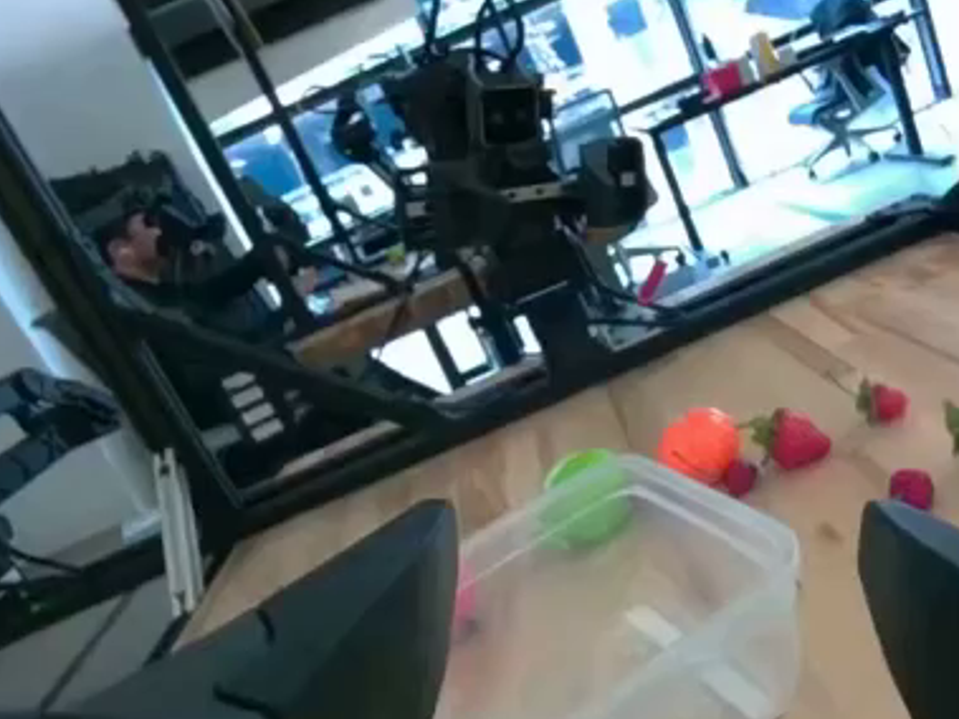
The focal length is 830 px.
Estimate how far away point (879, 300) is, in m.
0.672
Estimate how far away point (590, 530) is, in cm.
44.4
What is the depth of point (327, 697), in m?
0.064
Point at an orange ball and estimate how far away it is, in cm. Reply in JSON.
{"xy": [699, 446], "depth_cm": 50.3}
